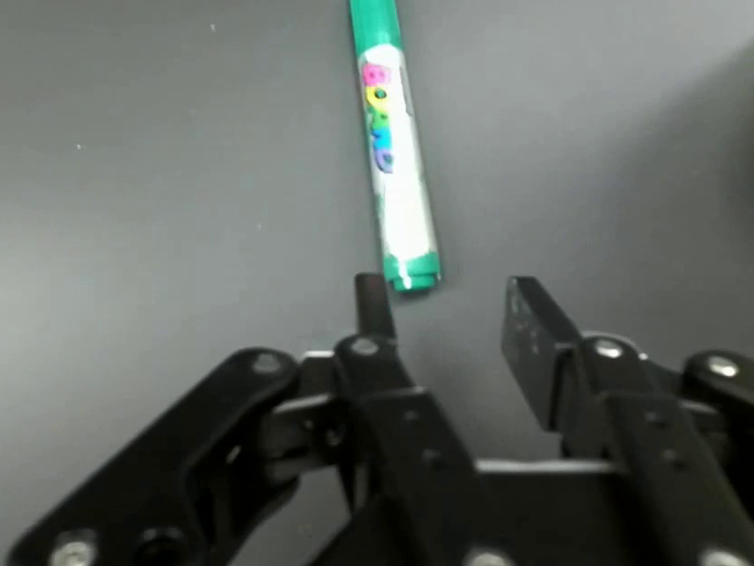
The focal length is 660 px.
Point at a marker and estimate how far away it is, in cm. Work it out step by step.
Location: (412, 272)
Endpoints: (367, 132), (415, 126)
Apparent size = √((415 − 367)² + (132 − 126)²) = 48 px
Physical size ≈ 1.7 cm
Distance from the camera = focal length × physical size / apparent size = 660 × 1.7 / 48 = 23.4 cm
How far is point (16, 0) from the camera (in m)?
0.27
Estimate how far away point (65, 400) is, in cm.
25.4
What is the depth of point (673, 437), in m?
0.09
